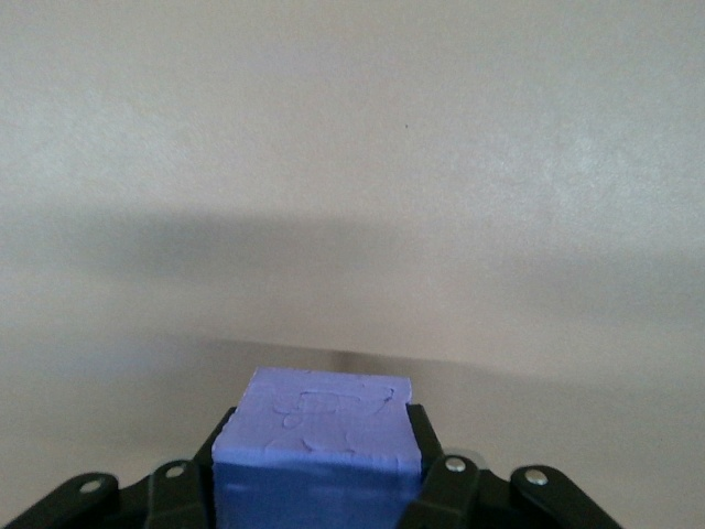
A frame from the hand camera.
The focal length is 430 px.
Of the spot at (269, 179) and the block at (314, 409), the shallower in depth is the block at (314, 409).
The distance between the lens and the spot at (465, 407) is 21.7 cm.
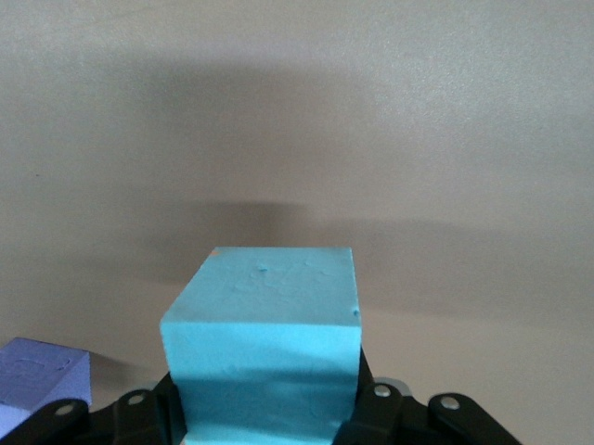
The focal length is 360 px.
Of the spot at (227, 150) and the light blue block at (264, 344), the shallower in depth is the light blue block at (264, 344).
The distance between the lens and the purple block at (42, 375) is 26.8 cm.
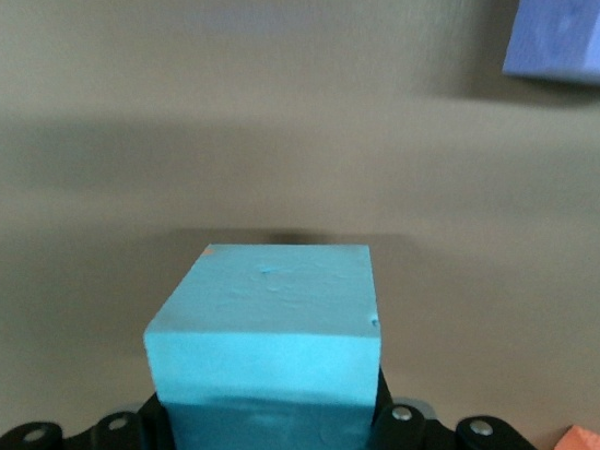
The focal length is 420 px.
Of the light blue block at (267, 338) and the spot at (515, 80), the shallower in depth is the light blue block at (267, 338).
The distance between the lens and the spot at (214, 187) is 19.1 cm.
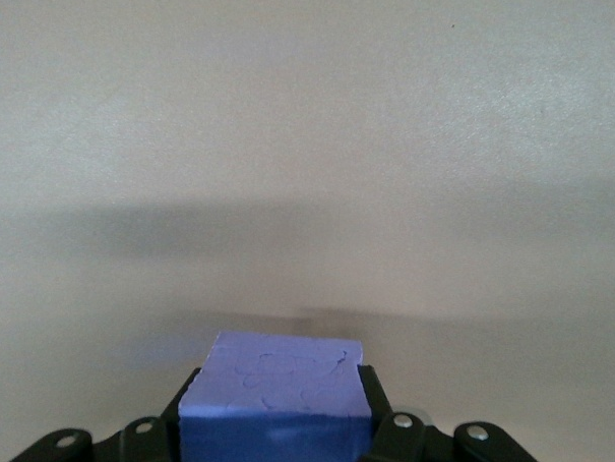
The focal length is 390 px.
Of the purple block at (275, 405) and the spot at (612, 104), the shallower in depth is the purple block at (275, 405).
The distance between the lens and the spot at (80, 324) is 23.3 cm.
